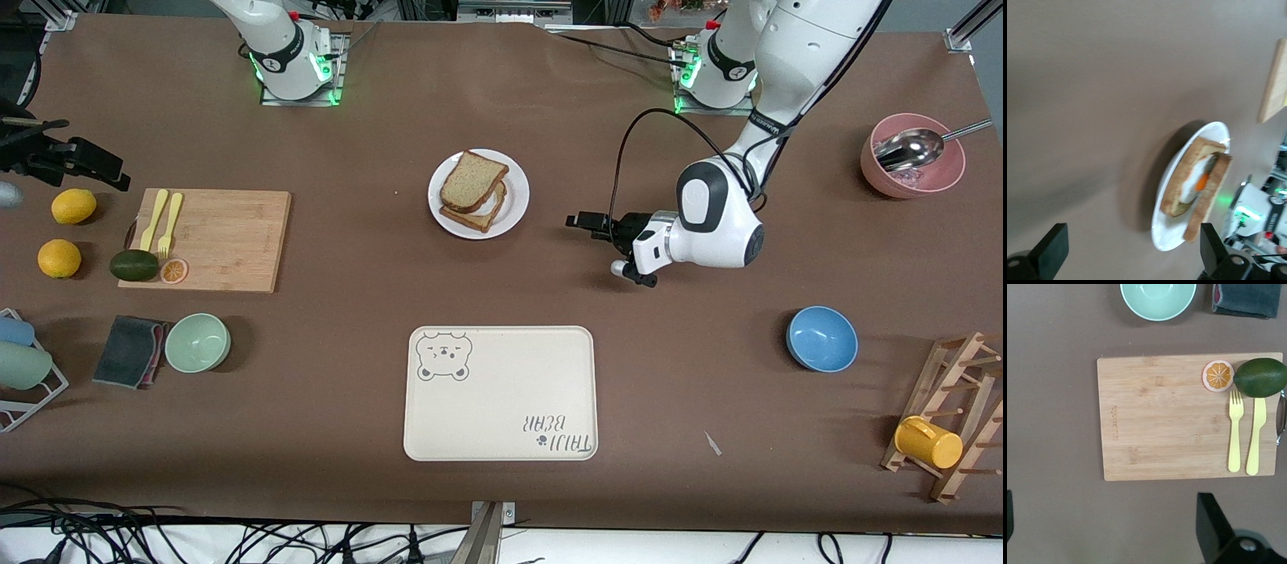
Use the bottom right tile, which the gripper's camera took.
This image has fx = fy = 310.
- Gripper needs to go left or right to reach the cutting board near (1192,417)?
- Right.
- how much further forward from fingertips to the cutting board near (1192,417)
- 0.405m.
